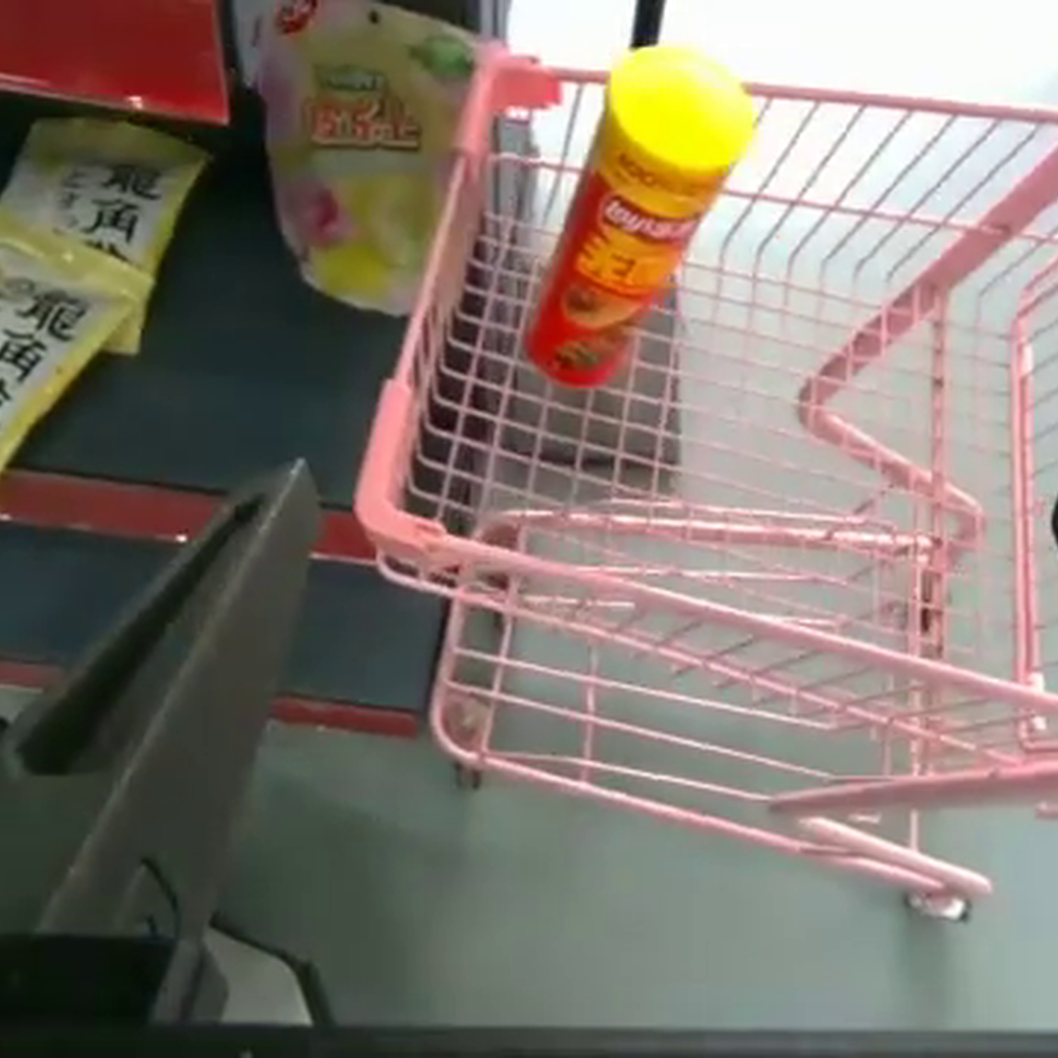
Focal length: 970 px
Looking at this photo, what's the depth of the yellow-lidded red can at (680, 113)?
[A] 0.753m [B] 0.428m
B
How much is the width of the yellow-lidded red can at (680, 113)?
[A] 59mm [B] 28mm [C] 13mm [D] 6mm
A
